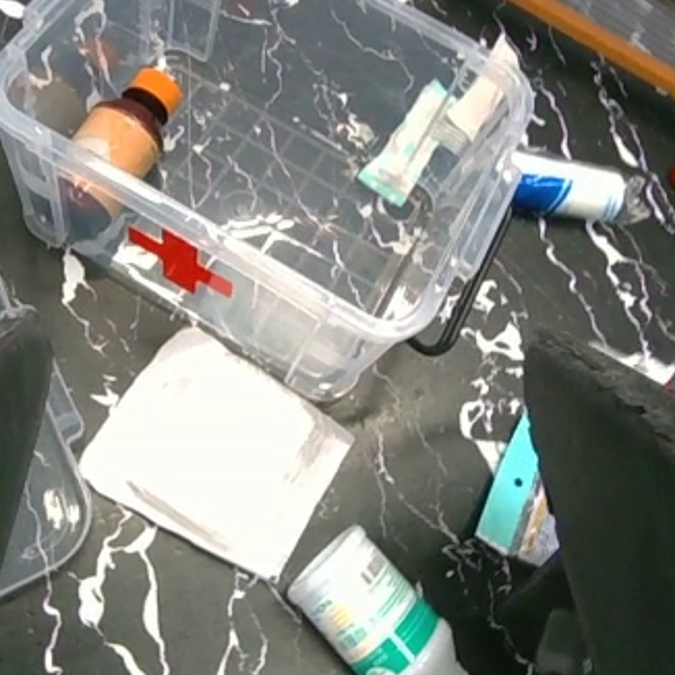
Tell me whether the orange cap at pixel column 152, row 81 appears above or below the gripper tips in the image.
Above
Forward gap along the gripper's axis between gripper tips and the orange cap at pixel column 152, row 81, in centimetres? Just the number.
27.9
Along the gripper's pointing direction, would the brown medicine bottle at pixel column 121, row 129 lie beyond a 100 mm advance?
Yes
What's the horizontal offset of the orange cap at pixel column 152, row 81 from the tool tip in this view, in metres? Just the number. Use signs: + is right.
-0.079
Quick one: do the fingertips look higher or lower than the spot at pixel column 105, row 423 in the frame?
Higher
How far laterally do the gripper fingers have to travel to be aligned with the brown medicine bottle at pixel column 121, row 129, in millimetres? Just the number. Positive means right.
-90
